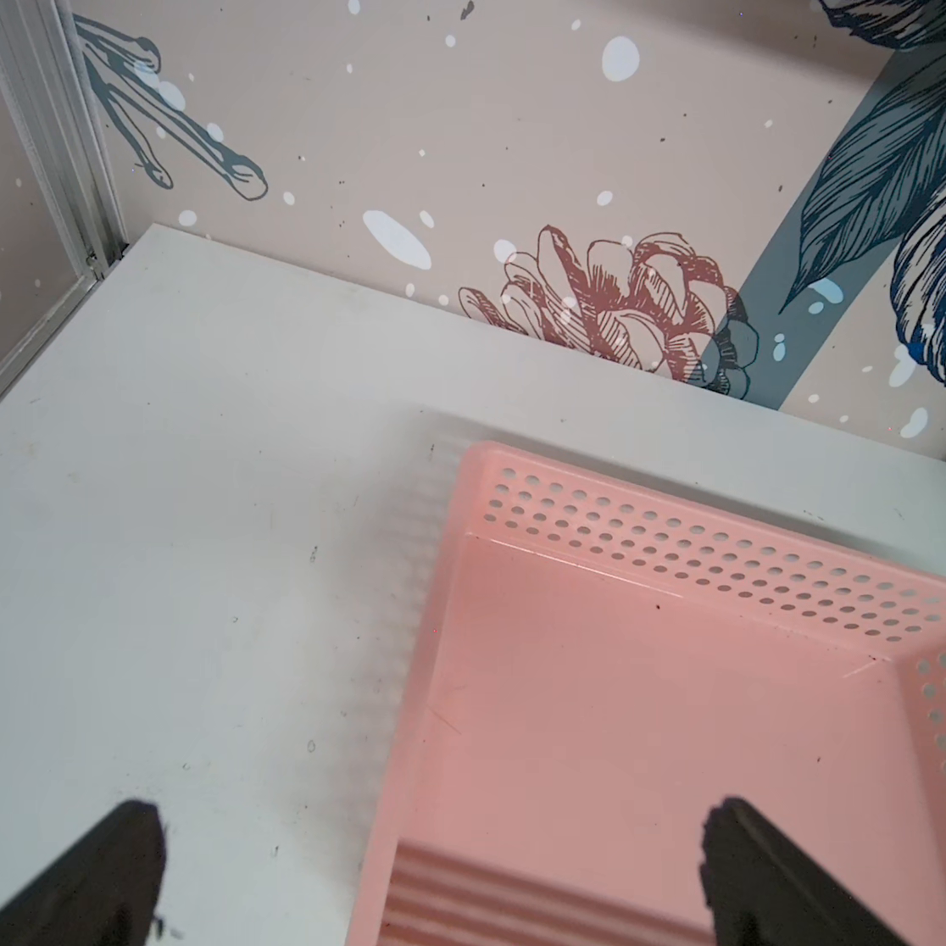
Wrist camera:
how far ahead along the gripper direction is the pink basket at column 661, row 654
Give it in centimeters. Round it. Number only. 22
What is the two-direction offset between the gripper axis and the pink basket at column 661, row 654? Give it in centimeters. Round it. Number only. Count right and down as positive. (15, 16)
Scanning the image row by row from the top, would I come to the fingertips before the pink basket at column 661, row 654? no
